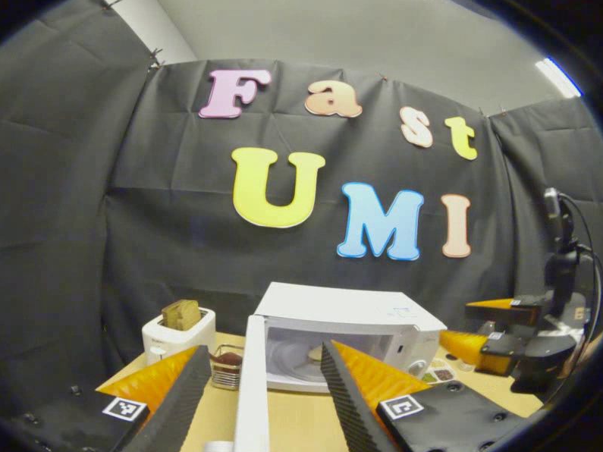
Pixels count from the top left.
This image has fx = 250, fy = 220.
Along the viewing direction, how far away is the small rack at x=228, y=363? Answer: Somewhere near 47.0 centimeters.
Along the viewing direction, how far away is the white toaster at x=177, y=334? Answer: Somewhere near 44.5 centimeters.
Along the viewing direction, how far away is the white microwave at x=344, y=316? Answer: Somewhere near 49.6 centimeters.
